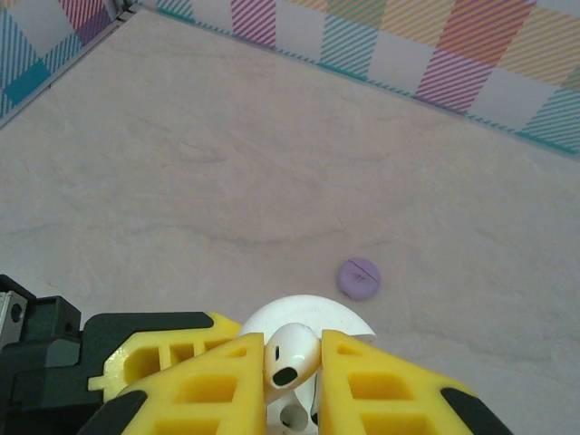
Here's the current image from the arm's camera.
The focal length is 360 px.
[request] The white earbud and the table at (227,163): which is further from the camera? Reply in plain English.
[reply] The table is deeper.
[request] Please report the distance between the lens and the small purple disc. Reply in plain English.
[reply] Approximately 41.3 cm.
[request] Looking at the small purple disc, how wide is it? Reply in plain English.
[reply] Around 4.9 cm, I'd say.
